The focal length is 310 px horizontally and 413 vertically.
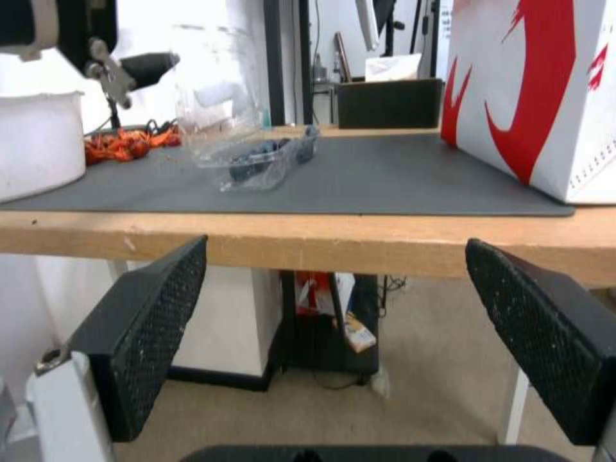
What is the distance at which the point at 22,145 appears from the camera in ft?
1.167

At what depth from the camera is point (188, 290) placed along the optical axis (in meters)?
0.100

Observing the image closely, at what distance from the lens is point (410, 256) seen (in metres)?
0.210

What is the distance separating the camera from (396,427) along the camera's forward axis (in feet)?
3.409

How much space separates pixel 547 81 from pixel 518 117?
40 mm

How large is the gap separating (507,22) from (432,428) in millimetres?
997

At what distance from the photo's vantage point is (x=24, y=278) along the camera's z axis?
3.998ft

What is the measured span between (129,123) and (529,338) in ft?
3.705

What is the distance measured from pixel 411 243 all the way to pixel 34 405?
0.193 meters

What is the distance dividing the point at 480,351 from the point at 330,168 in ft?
3.957

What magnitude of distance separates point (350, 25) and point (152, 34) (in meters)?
2.099

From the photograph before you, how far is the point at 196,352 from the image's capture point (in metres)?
1.219

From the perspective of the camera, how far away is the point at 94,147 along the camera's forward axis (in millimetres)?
546

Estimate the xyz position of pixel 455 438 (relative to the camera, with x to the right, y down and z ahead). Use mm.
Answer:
(472, 491, 990)

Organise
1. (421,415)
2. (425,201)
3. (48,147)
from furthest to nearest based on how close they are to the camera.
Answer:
(421,415)
(48,147)
(425,201)

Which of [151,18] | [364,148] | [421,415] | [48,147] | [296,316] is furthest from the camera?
[296,316]

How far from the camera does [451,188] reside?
29.4 centimetres

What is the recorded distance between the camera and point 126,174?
447mm

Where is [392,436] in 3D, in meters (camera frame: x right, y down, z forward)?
(0.275, 0.495, 1.010)

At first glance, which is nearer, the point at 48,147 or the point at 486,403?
the point at 48,147

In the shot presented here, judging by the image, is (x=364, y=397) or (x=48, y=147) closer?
(x=48, y=147)

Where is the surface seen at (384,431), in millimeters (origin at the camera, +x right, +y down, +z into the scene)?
(254, 492, 1029)

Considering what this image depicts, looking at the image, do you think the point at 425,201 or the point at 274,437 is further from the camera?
the point at 274,437
